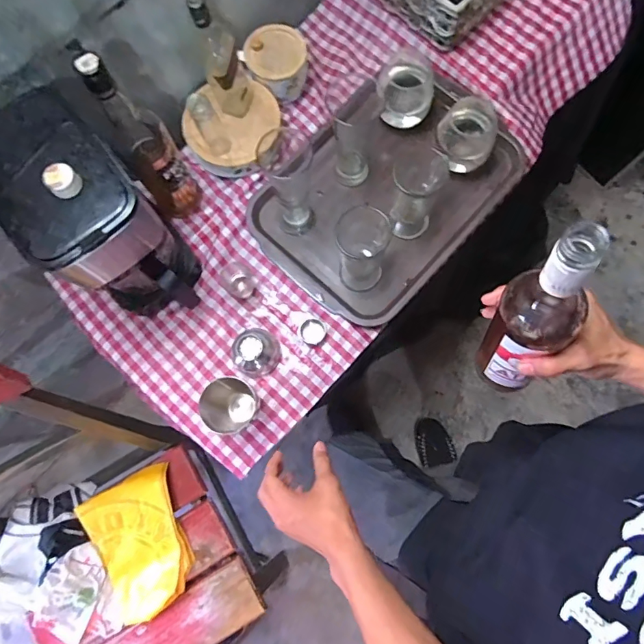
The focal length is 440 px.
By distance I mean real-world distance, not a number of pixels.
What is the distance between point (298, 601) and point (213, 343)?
3.105ft

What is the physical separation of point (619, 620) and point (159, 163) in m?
0.658

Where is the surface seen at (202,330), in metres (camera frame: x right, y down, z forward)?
(-0.187, 0.015, 0.696)

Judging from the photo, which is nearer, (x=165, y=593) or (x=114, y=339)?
(x=114, y=339)

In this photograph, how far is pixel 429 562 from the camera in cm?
46.1

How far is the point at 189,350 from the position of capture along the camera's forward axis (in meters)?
0.691

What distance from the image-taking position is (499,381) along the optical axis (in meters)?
0.490

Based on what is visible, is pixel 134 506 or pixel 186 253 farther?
pixel 134 506

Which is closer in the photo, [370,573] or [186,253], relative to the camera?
[370,573]

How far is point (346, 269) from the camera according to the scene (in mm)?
708

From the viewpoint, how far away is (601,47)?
2.533 ft

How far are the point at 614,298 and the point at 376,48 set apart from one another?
1088mm

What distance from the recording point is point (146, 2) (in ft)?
1.902

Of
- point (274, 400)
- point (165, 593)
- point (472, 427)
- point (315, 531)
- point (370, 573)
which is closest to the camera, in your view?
point (370, 573)

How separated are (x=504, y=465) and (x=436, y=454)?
816 mm

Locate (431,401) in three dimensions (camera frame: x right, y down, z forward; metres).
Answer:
(0.332, 0.241, 1.317)

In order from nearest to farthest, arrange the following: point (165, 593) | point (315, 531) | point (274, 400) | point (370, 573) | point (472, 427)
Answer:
1. point (370, 573)
2. point (315, 531)
3. point (274, 400)
4. point (165, 593)
5. point (472, 427)

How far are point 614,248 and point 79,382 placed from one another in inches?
62.09

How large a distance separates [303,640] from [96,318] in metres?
1.034

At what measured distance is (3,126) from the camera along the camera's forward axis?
0.501 m

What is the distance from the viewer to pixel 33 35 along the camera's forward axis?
51.0 centimetres

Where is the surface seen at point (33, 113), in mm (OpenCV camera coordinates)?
(-312, -225, 492)

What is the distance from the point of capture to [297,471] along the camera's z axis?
1271 millimetres
